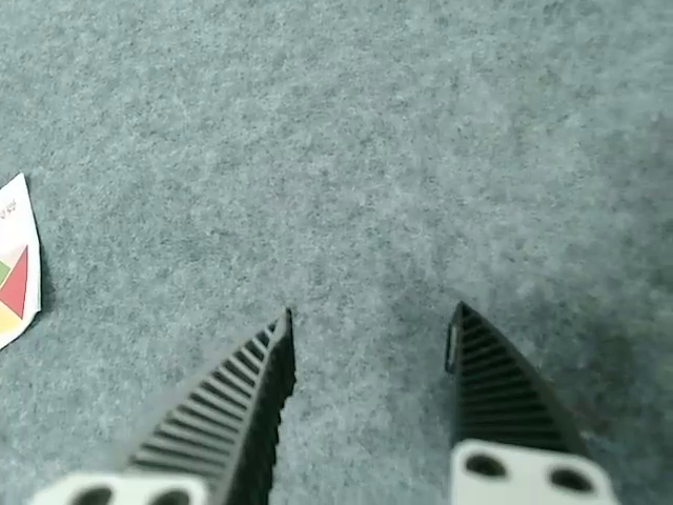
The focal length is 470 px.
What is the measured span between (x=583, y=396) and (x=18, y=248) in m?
0.273

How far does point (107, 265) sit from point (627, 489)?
225 millimetres

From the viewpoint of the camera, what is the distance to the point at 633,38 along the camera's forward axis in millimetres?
174

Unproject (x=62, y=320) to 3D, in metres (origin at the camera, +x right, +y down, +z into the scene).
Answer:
(-0.131, 0.032, 0.230)

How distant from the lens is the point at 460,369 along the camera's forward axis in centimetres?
10.1

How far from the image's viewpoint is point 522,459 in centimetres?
7.5

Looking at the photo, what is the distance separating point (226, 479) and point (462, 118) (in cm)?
15.8

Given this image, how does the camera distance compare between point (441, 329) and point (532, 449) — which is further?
point (441, 329)

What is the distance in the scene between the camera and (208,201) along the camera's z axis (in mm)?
221

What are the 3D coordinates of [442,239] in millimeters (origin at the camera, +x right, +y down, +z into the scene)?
(39, -5, 174)

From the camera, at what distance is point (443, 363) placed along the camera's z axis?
0.524 ft

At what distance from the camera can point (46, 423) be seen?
21.1 centimetres

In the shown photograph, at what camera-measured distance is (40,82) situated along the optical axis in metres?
0.307

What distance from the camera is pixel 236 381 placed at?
0.099 meters

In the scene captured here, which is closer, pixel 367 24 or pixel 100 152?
pixel 367 24

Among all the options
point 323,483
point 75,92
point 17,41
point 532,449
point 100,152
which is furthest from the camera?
point 17,41

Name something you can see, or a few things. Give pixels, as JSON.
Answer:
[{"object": "printed card", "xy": [14, 262]}]

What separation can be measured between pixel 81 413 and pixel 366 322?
134mm
